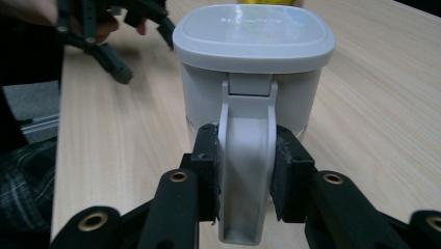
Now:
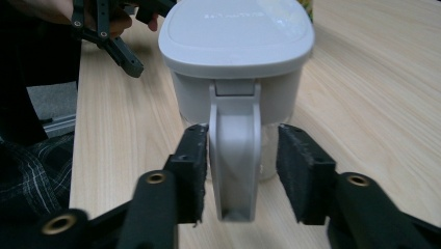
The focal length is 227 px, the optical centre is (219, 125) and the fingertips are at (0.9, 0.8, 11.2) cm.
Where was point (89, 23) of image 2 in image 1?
[75, 27]
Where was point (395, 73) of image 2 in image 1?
[381, 81]
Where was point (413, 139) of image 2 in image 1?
[398, 147]
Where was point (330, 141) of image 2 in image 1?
[319, 150]
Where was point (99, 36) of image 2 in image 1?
[85, 42]
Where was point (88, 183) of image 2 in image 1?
[74, 196]
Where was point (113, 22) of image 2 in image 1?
[100, 25]
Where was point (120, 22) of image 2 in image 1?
[106, 25]
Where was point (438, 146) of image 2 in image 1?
[421, 154]
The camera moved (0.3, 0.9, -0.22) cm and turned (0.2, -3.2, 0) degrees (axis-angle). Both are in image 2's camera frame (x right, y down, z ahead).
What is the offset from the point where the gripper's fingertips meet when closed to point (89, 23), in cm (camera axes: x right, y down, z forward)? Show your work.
Same point in image 1: (75, 27)
Lens distortion: small
Without the rotation = (75, 27) rotated by (-0.2, 3.2, 0) degrees = (92, 31)
Shift in y = 31 - 23 = 8 px, too small to triangulate
Estimated depth: about 21.8 cm
Right of the camera: about -12.6 cm
Down from the camera: about -9.9 cm
Offset = (right, down, depth) - fingertips = (-12.6, -9.9, 21.8) - (0.9, 0.8, 11.2) = (-13.5, -10.7, 10.6) cm
Is that point where the fingertips would close? no
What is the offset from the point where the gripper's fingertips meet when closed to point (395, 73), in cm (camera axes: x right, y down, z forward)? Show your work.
Same point in image 1: (381, 81)
Lens distortion: small
Without the rotation = (381, 81) rotated by (-0.2, 3.2, 0) degrees = (401, 80)
Shift in y = 80 - 73 = 7 px, too small to triangulate
Estimated depth: about 26.2 cm
Right of the camera: about 20.6 cm
Down from the camera: about -6.1 cm
Offset = (right, down, depth) - fingertips = (20.6, -6.1, 26.2) - (0.9, 0.8, 11.2) = (19.7, -6.9, 15.0) cm
Is that point where the fingertips would close? no
